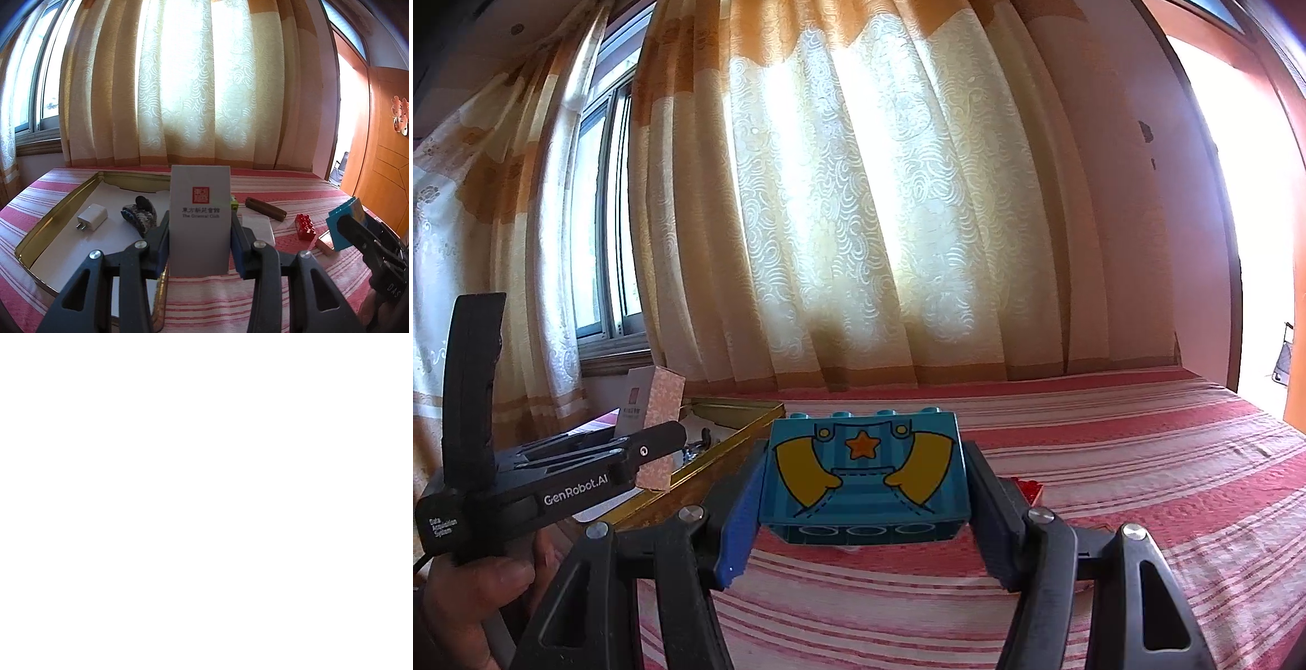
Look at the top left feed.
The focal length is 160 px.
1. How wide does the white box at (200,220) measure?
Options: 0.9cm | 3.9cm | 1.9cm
3.9cm
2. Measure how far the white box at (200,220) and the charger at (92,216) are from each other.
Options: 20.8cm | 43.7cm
20.8cm
